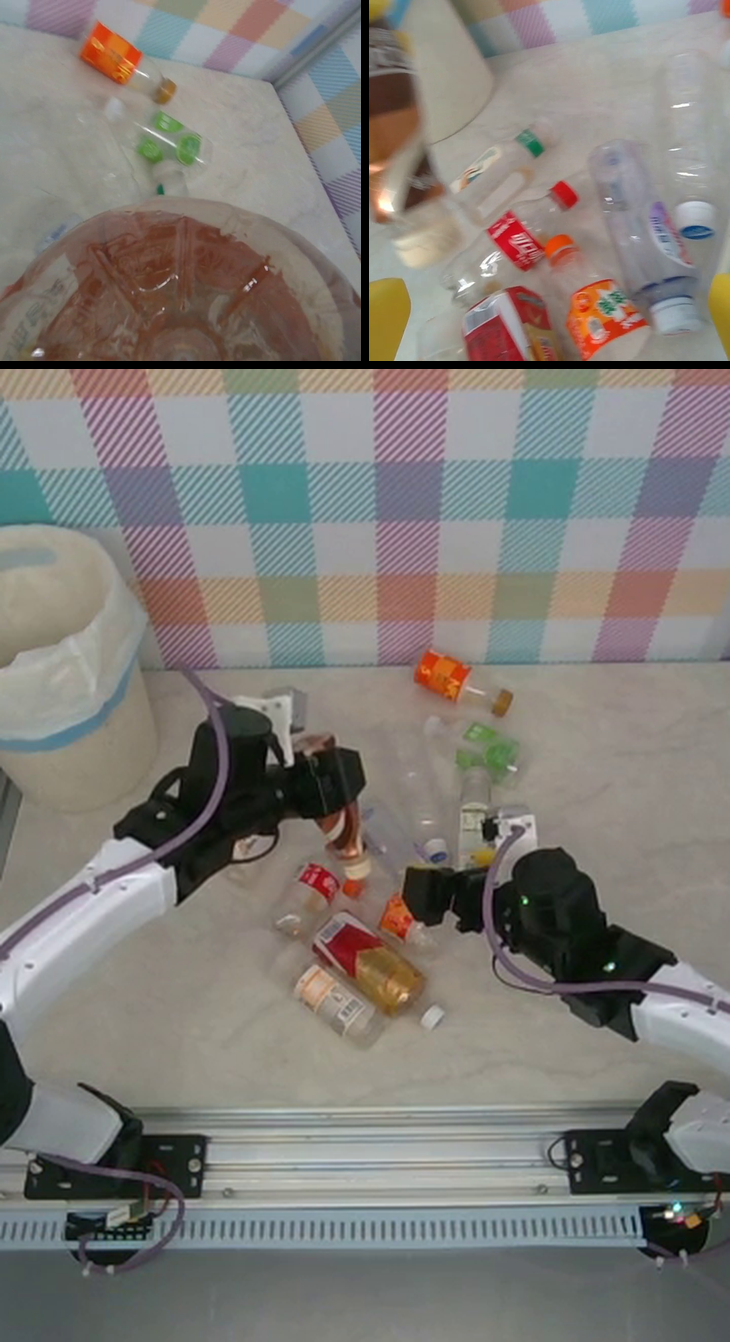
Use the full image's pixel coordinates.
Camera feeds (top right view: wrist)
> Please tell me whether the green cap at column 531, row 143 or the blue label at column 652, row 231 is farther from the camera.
The green cap, I'd say.
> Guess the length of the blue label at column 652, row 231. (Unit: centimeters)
About 5 cm, I think.
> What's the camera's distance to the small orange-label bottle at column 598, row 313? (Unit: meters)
Maybe 0.21 m.
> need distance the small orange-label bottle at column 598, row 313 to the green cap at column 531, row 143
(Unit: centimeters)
23 cm
